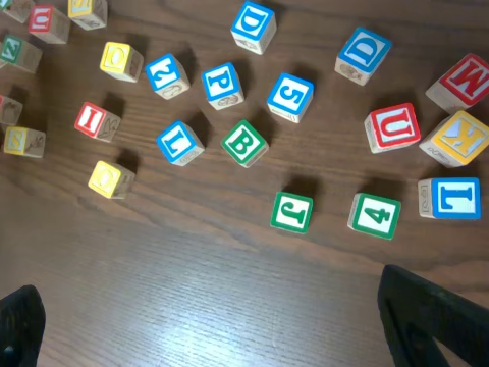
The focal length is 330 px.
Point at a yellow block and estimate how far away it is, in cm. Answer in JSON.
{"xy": [119, 61], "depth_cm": 33.4}
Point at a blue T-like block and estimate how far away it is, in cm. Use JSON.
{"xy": [449, 199], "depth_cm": 24.1}
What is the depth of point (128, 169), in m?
0.358
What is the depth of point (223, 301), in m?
0.318
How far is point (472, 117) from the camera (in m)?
0.239
